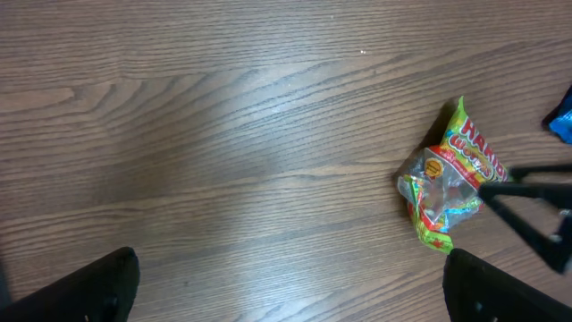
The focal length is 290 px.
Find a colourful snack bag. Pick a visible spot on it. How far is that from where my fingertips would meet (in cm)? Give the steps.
Where the fingertips would meet: at (284, 264), depth ~ 9.5 cm
Colourful snack bag: at (456, 165), depth ~ 33.0 cm
Forward = object depth - fingertip depth = 33.0 - 9.5 = 23.5 cm
Right of the fingertips ~ 19.4 cm
Down from the fingertips ~ -3.0 cm
Straight-line distance = sqrt(forward**2 + right**2 + down**2) = sqrt(23.5**2 + 19.4**2 + (-3.0)**2) = 30.6 cm
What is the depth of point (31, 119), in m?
0.283
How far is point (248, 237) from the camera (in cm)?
34.0
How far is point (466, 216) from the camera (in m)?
0.349
